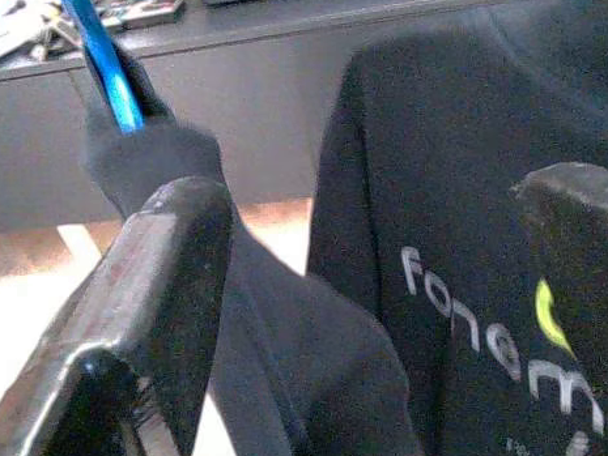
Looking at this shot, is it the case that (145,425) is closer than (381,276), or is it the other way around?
(145,425)

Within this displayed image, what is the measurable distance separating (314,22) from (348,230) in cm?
51.3

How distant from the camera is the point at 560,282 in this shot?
0.088m

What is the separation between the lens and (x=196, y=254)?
0.076 m

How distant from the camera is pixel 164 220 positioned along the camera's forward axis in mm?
76

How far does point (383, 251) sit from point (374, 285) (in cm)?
3.4

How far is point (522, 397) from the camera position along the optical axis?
0.287 metres

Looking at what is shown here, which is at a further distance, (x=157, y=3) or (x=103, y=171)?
(x=157, y=3)

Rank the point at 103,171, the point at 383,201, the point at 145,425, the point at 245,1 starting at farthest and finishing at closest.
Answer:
the point at 245,1 > the point at 383,201 > the point at 103,171 > the point at 145,425

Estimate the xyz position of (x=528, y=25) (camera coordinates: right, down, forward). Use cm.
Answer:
(8.3, -7.5, 19.2)

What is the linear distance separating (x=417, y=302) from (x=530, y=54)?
17.6cm

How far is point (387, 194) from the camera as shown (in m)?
0.307

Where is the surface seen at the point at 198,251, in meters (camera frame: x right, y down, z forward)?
(-0.015, 0.003, 0.077)

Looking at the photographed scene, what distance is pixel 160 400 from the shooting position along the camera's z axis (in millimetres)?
64

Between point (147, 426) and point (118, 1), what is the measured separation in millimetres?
1028

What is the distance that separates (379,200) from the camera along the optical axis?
31.4 centimetres

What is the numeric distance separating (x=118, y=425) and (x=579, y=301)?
2.72 inches

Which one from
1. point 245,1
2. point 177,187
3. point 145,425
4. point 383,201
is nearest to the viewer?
point 145,425

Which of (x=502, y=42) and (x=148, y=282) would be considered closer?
(x=148, y=282)

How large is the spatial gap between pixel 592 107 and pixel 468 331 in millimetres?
160

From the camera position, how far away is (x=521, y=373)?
281 mm

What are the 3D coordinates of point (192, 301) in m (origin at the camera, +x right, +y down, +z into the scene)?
(-0.015, 0.010, 0.074)

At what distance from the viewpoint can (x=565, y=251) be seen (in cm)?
8.5
